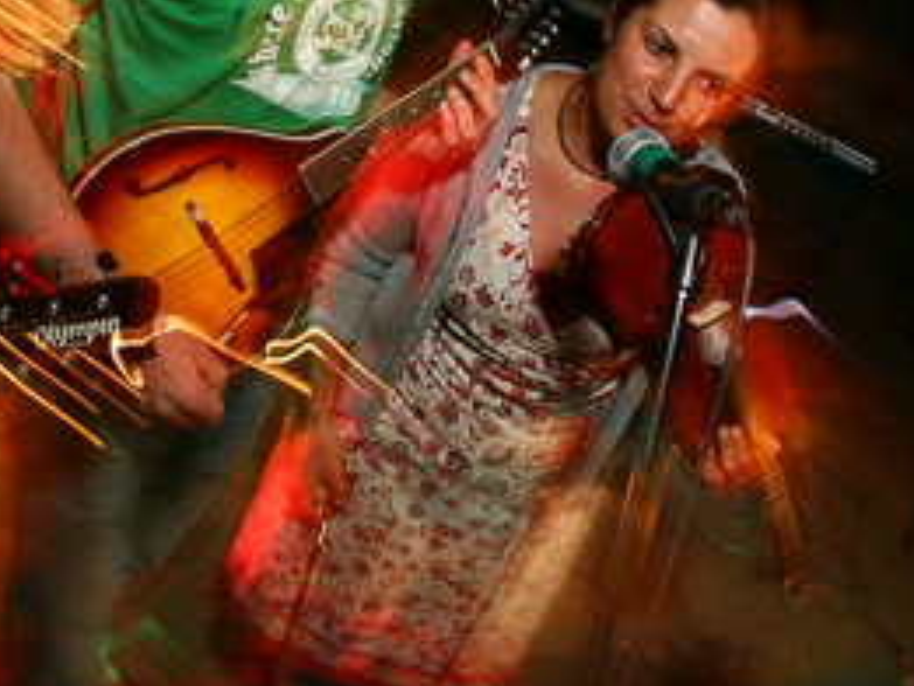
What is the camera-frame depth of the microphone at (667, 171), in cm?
202.7
